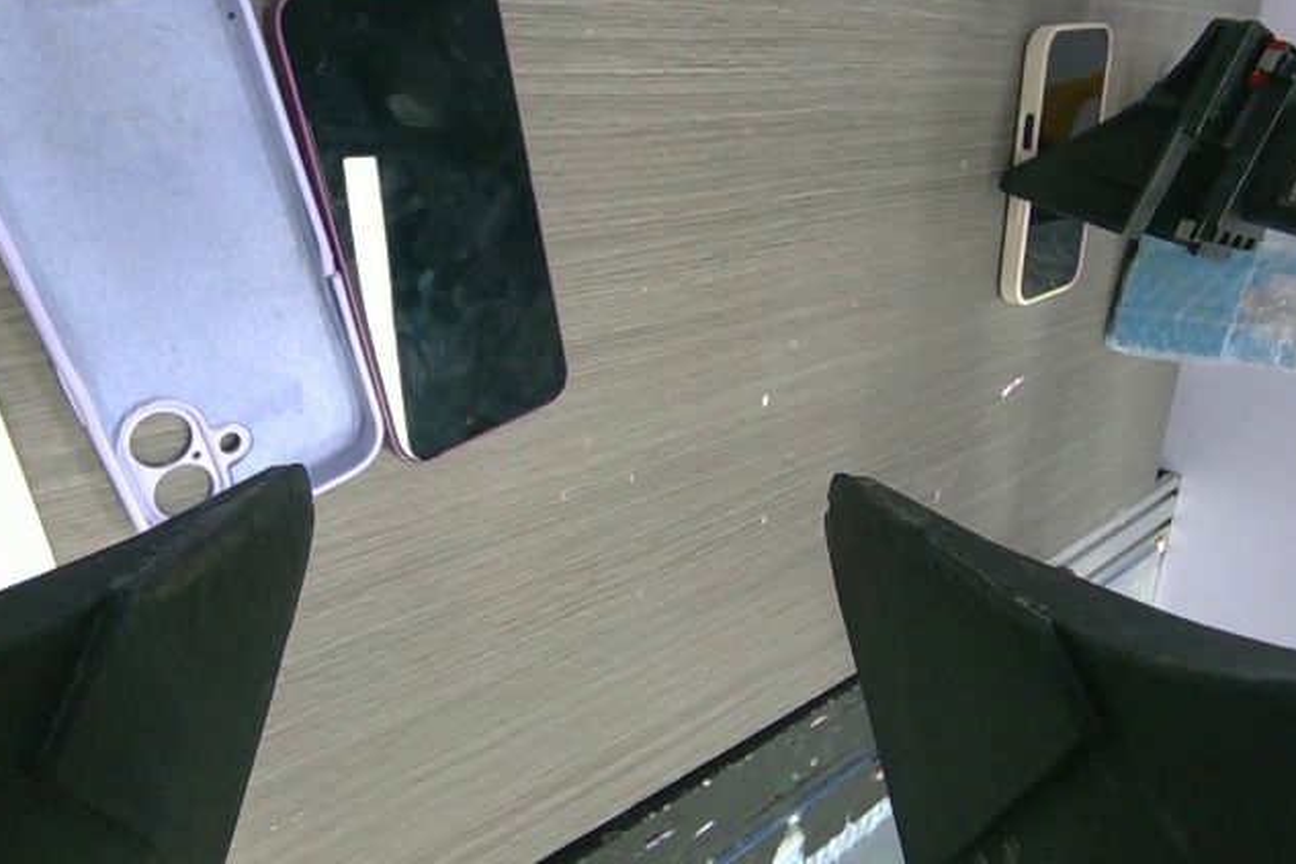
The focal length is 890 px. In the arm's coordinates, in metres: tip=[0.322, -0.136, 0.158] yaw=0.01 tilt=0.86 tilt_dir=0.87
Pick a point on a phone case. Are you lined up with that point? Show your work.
Phone case: at (91, 64)
Spot straight below the gripper: (278, 340)
Gap right in the image: about -0.041 m
Gap up in the image: about 0.074 m
Image right, in the arm's axes = (cos(yaw), sin(yaw)) = (cos(0.01), sin(0.01)) = (1.000, 0.010)
Image up, in the arm's axes = (-sin(yaw), cos(yaw)) = (-0.010, 1.000)
Move = gap right * image right + gap up * image up = -0.041 * (1.000, 0.010) + 0.074 * (-0.010, 1.000) = (-0.042, 0.074) m
Goal = tip + move = (0.322, -0.136) + (-0.042, 0.074) = (0.280, -0.062) m
Length of the move = sqrt((-0.042)^2 + 0.074^2) = 0.085 m
Lined up (within 0.02 m)? 0.085 >= 0.02, so no
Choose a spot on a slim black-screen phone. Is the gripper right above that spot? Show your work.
Slim black-screen phone: at (392, 35)
Spot straight below the gripper: (278, 340)
Gap right in the image: about 0.037 m
Gap up in the image: about 0.085 m
Image right, in the arm's axes = (cos(yaw), sin(yaw)) = (cos(0.01), sin(0.01)) = (1.000, 0.010)
Image up, in the arm's axes = (-sin(yaw), cos(yaw)) = (-0.010, 1.000)
Move = gap right * image right + gap up * image up = 0.037 * (1.000, 0.010) + 0.085 * (-0.010, 1.000) = (0.036, 0.085) m
Goal = tip + move = (0.322, -0.136) + (0.036, 0.085) = (0.358, -0.051) m
Length of the move = sqrt(0.036^2 + 0.085^2) = 0.092 m
Lined up (within 0.02 m)? 0.092 >= 0.02, so no
